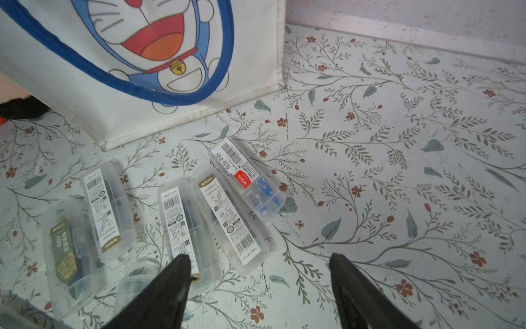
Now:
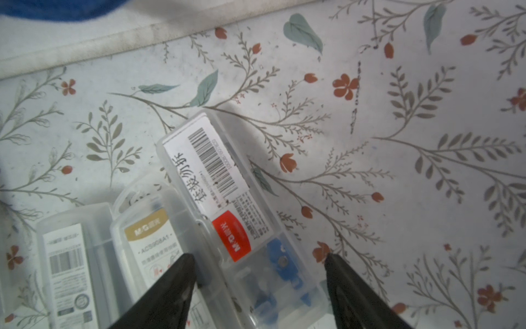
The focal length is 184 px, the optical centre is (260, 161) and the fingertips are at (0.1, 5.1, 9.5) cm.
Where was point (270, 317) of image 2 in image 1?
[262, 210]
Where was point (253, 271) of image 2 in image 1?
[252, 191]
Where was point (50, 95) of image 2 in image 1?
[153, 145]
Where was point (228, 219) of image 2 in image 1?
[240, 173]
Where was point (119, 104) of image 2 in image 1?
[186, 143]
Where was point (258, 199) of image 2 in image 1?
[252, 164]
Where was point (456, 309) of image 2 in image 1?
[344, 199]
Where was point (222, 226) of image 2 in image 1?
[238, 176]
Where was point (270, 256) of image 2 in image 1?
[259, 184]
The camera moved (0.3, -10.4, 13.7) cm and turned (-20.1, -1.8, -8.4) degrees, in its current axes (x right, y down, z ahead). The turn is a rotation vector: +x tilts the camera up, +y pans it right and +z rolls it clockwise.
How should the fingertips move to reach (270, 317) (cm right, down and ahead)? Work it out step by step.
Match in image 1: (262, 210)
Lens distortion: small
Without the rotation = (262, 210) rotated by (20.1, 1.8, 8.4) degrees = (265, 145)
Parallax in y = 145 - 317 = -172 px
Pixels from centre = 145 - 161 = -16 px
Depth = (focal length × move down - pixels from centre × move ahead) / parallax = (184 × (-10.4) - (-16) × 13.7) / (-172) = (-1913.6 - (-219.2)) / (-172) = -1694.4 / (-172) = 9.9 cm
Right of the camera ≈ 0.5 cm
Down from the camera ≈ 7.9 cm
Offset = (right, down, depth) - fingertips = (0.5, 7.9, 9.9) - (0.1, 5.1, 9.5) = (0.4, 2.8, 0.4) cm
Would the fingertips close on that exact spot? no
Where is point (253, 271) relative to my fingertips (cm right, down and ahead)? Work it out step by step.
Match in image 1: (252, 191)
Lens distortion: small
Without the rotation = (252, 191) rotated by (20.1, 1.8, 8.4) degrees = (258, 125)
Parallax in y = 125 - 271 = -146 px
Pixels from centre = 125 - 161 = -36 px
Depth = (focal length × move down - pixels from centre × move ahead) / parallax = (184 × (-10.4) - (-36) × 13.7) / (-146) = (-1913.6 - (-493.2)) / (-146) = -1420.4 / (-146) = 9.7 cm
Right of the camera ≈ -0.4 cm
Down from the camera ≈ 5.4 cm
Offset = (right, down, depth) - fingertips = (-0.4, 5.4, 9.7) - (0.1, 5.1, 9.5) = (-0.5, 0.3, 0.2) cm
Would the fingertips close on that exact spot? yes
